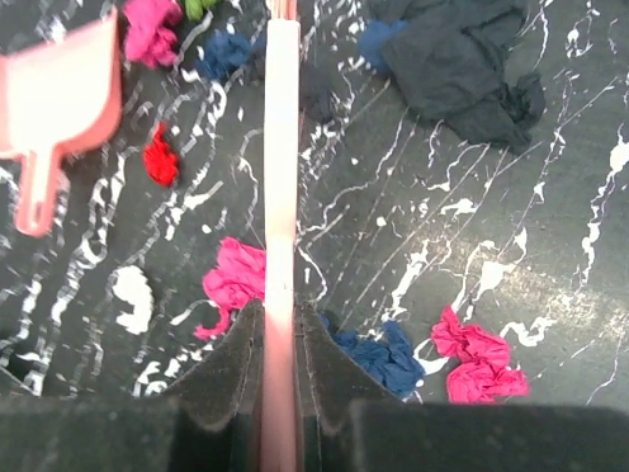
sensor-to-point (183, 132) distance: 40.9 cm
depth of point (321, 275): 35.8 cm
depth of point (180, 187): 40.1 cm
